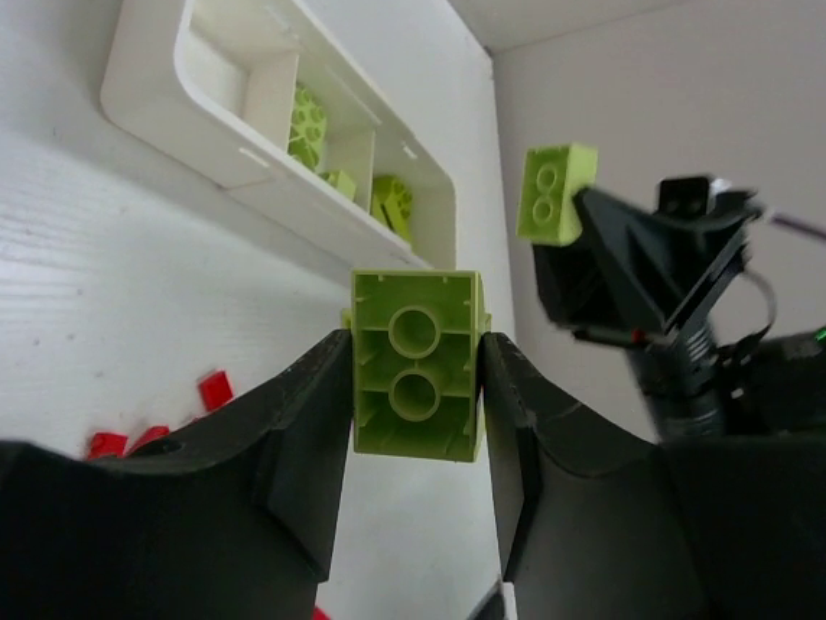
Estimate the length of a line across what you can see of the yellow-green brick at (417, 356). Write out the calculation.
Physical size ~ 4.6 cm
Opposite edges: (412, 458), (422, 271)
Size in the image = sqrt((422 - 412)**2 + (458 - 271)**2) = 187 px
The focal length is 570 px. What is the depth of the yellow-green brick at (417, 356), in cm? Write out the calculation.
Depth = focal length * physical size / size in the image = 570 * 4.6 / 187 = 14.0 cm
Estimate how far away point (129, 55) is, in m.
0.240
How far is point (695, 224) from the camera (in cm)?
31.0
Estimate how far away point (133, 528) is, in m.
0.047
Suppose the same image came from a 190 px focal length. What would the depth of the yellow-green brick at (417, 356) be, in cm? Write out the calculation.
Depth = focal length * physical size / size in the image = 190 * 4.6 / 187 = 4.7 cm
